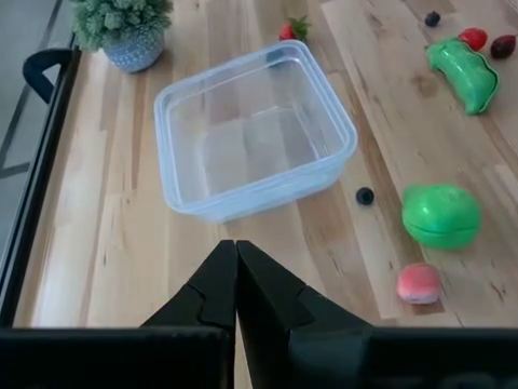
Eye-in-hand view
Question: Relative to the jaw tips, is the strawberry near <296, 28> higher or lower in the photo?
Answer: In the photo, the strawberry near <296, 28> appears higher than the jaw tips.

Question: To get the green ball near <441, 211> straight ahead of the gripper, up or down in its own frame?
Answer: In the gripper frame, the vertical direction toward the green ball near <441, 211> is down.

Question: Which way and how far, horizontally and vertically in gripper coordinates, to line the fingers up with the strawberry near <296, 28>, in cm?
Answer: The sideways and vertical offset from the gripper's axis to the strawberry near <296, 28> is 9.7 centimetres to the right and 10.5 centimetres up.

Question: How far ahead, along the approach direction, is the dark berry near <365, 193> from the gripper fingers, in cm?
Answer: Something like 19.5 centimetres.

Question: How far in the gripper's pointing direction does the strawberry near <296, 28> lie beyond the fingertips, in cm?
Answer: Roughly 38.0 centimetres.

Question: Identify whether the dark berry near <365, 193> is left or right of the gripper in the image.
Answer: Right, no doubt.

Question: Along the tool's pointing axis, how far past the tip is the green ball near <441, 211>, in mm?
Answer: About 133 millimetres.

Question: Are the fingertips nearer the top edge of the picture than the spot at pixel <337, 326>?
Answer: Yes.

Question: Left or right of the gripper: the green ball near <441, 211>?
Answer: Right, that's it.

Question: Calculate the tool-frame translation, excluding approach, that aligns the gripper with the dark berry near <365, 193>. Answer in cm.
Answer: You'd move 12.8 centimetres to the right and 4.7 centimetres down.

